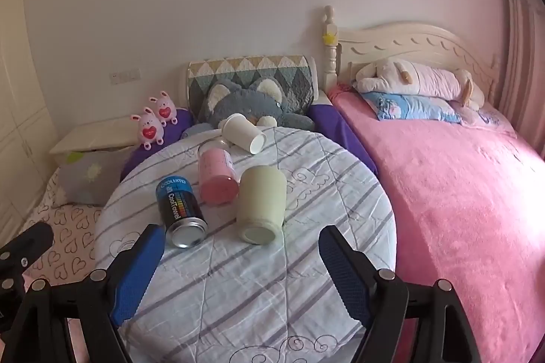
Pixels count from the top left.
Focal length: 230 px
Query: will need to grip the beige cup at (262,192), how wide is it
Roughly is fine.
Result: 7 centimetres
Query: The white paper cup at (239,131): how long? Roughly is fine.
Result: 10 centimetres
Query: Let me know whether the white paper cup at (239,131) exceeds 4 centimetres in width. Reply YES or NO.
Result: YES
